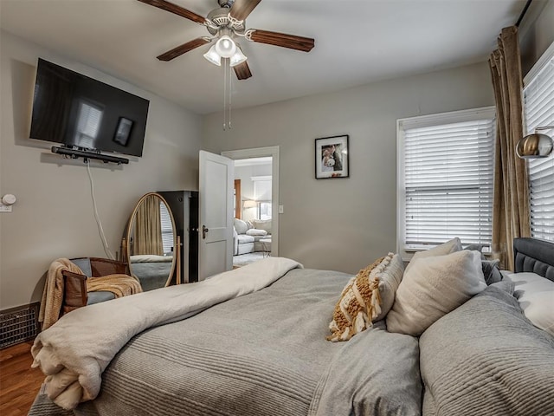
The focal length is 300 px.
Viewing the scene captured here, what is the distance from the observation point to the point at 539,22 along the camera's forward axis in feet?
7.20

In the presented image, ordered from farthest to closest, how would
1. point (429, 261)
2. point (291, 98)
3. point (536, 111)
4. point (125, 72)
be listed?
point (291, 98) > point (125, 72) > point (536, 111) > point (429, 261)

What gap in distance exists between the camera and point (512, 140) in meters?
2.38

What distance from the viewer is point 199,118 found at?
186 inches

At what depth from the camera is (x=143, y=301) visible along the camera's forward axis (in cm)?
146

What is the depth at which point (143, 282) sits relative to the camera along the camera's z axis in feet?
11.8

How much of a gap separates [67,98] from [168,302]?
2.46 meters

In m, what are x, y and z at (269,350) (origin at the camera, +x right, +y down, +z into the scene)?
(-0.03, 0.53, 1.11)

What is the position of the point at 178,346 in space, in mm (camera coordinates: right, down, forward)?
(-385, 540, 1169)

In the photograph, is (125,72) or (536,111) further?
(125,72)

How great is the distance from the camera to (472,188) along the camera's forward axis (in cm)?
309

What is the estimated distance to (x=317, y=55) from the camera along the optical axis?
291cm

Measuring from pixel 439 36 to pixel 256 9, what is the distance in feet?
5.28

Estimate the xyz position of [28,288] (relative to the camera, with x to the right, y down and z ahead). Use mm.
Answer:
(-2243, 722, 2691)

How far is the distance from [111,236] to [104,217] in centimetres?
24

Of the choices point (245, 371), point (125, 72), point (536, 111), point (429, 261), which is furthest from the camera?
point (125, 72)

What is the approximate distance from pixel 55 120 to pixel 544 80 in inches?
155

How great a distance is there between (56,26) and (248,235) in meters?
6.17

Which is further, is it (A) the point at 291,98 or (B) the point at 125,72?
(A) the point at 291,98

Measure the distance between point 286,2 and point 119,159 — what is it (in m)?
2.42

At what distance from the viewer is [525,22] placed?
7.78 ft

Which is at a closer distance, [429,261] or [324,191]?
[429,261]

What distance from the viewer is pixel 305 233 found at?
3.92 m
